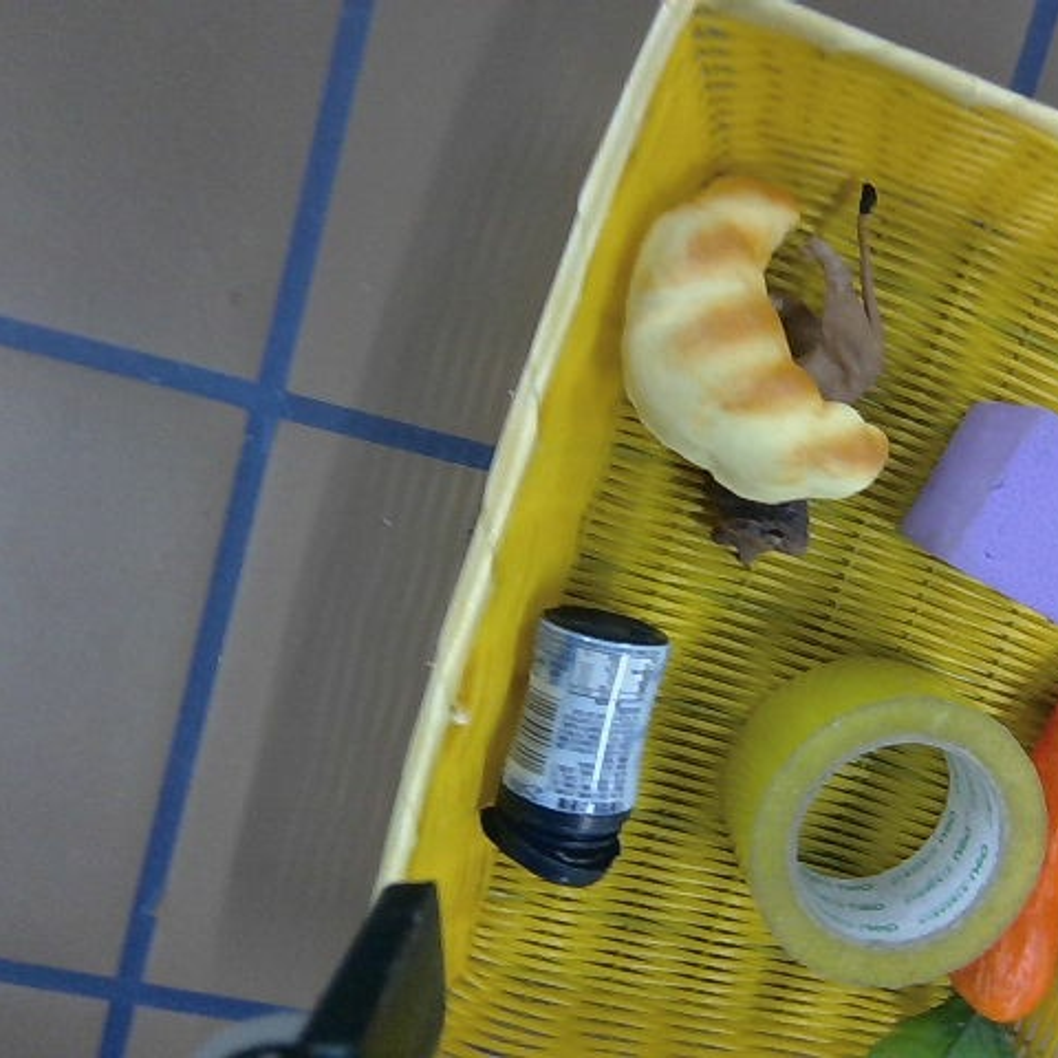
Does the tape measure wider than 27 centimeters? Yes or no?
no
Right or left: which way would the tape need to move to be horizontally centred in the frame?
left
